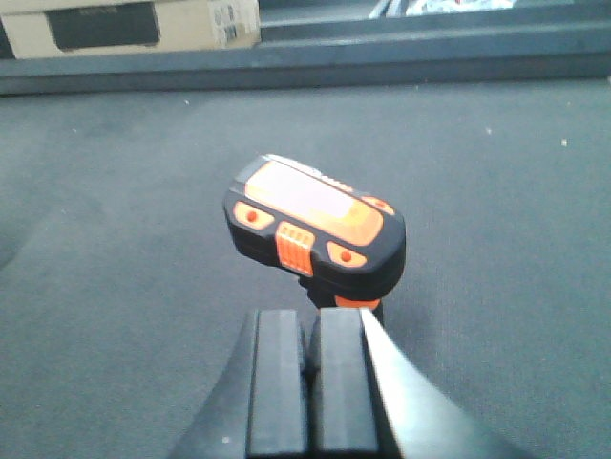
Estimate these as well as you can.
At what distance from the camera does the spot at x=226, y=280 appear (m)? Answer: 0.481 m
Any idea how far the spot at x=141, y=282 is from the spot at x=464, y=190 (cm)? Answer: 37.4 cm
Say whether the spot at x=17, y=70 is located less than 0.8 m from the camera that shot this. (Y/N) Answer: N
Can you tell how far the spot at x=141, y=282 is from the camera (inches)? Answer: 19.6 in
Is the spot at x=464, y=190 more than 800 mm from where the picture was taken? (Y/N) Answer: N
